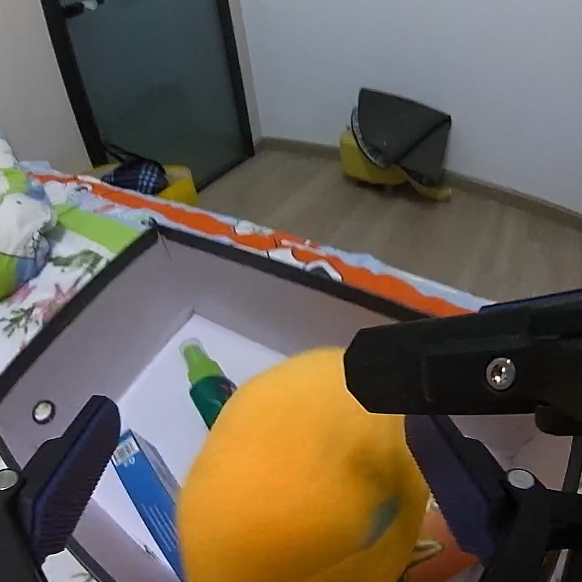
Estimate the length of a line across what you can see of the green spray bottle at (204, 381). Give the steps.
Real size ≈ 2.8 cm
Endpoints: (189, 390), (222, 371)
Size in the image = √((222 − 189)² + (390 − 371)²) = 38 px
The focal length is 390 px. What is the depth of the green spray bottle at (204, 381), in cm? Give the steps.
Distance = focal length × real size / size in the image = 390 × 2.8 / 38 = 28.7 cm
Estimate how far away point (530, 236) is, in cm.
120.3
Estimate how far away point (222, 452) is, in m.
0.129
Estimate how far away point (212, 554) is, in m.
0.111
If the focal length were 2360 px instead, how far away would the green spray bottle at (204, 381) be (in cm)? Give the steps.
Distance = focal length × real size / size in the image = 2360 × 2.8 / 38 = 173.9 cm
